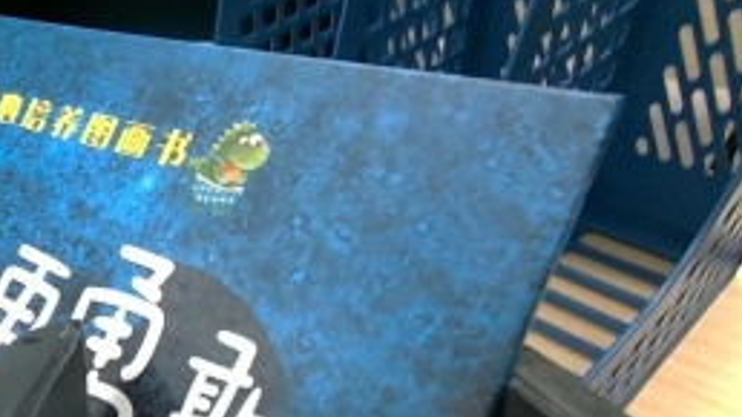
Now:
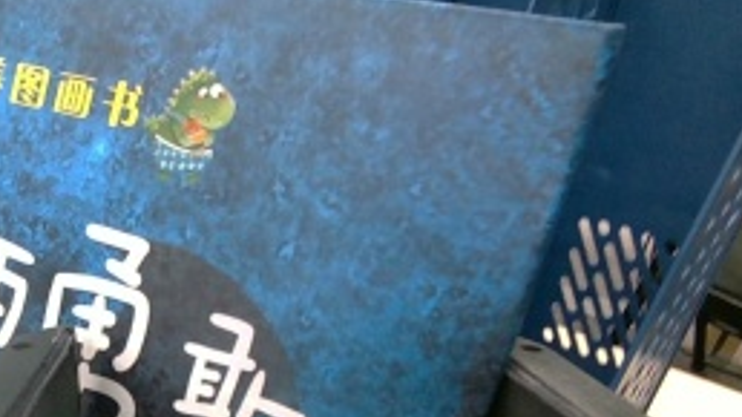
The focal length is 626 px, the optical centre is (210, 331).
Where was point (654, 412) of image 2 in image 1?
out of view
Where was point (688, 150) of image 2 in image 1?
out of view
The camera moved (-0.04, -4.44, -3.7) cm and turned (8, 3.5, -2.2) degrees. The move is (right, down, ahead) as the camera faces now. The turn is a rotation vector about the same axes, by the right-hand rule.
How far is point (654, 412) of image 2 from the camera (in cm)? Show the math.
Same point in image 1: out of view, so can't triangulate
Estimated depth ≈ 40.4 cm
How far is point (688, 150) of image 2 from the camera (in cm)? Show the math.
Same point in image 1: out of view, so can't triangulate
Estimated depth ≈ 29.7 cm
